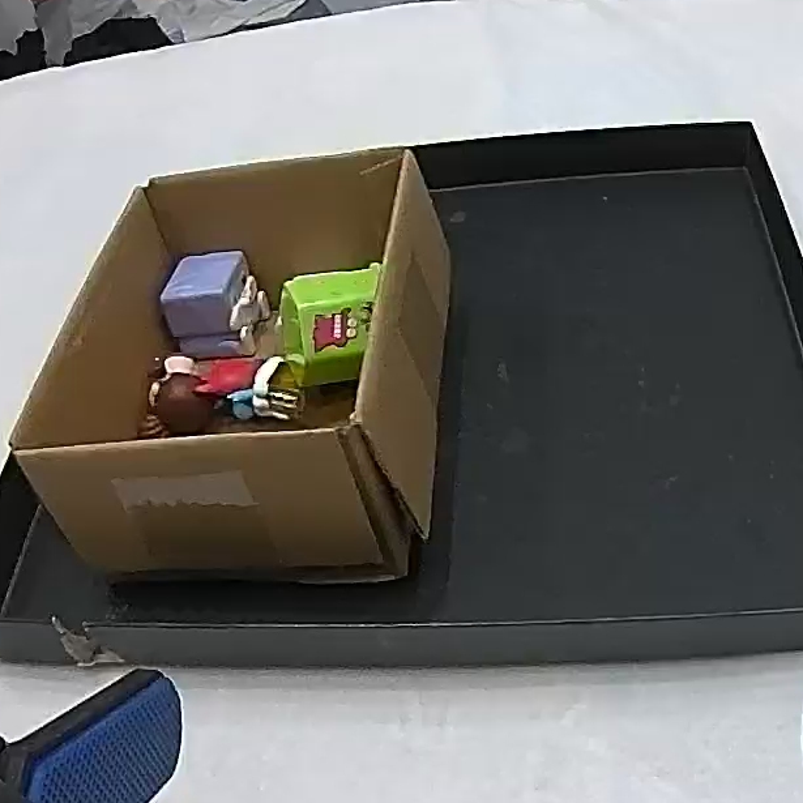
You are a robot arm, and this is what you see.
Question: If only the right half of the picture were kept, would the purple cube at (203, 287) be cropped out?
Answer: Yes.

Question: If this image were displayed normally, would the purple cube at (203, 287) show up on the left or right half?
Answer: Left.

